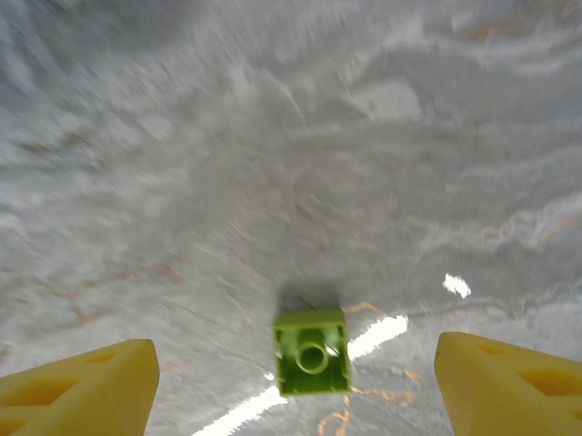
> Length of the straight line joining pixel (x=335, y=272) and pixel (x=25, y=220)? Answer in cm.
15.8cm
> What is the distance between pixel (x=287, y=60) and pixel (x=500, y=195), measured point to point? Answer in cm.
11.9cm
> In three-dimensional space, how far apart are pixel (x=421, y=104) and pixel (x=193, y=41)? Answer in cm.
11.2cm
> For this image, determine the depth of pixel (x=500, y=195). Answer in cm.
16.5cm
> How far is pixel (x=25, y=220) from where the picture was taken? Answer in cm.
17.8cm
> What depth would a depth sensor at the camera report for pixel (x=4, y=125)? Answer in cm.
17.6cm
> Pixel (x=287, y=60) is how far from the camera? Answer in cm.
16.7cm
